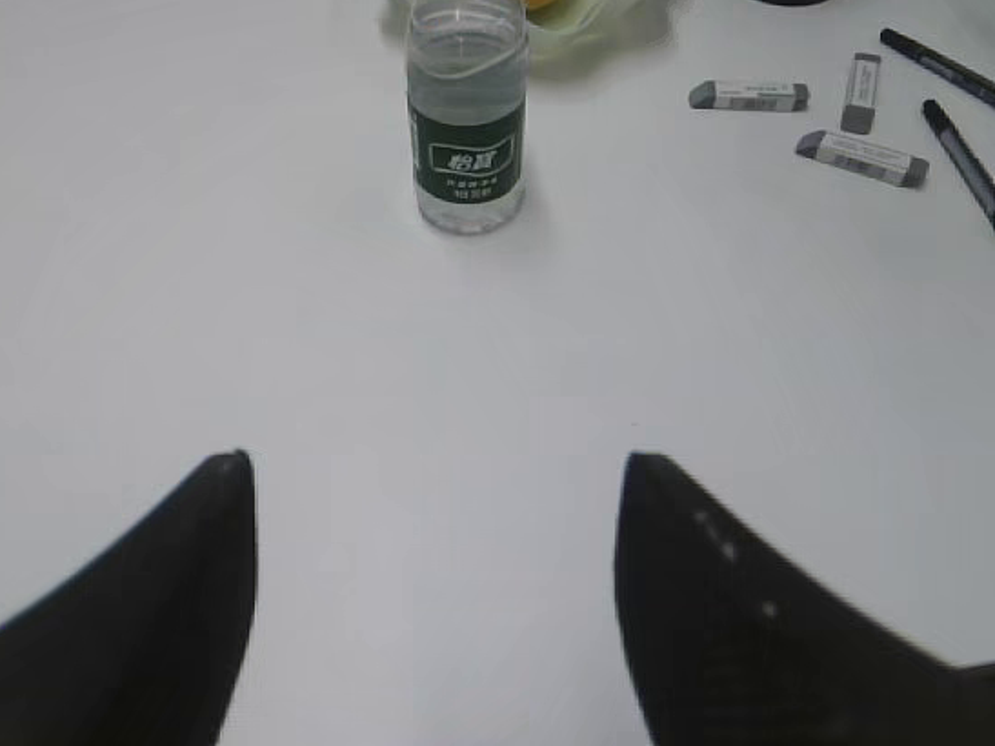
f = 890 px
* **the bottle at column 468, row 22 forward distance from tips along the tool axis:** 314 mm
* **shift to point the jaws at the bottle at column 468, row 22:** right 20 mm / up 38 mm
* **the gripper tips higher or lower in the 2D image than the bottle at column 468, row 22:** lower
